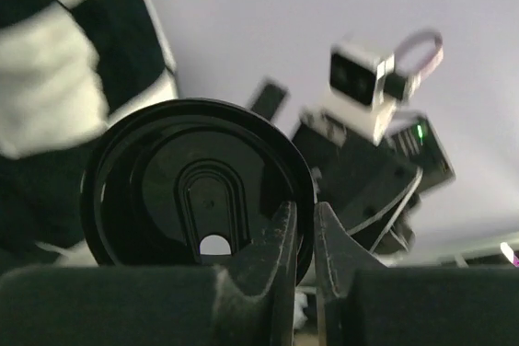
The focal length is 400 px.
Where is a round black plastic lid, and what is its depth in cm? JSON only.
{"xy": [195, 170], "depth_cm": 15.5}
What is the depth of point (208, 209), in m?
0.160
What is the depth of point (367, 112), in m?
0.302
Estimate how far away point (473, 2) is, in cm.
70.8
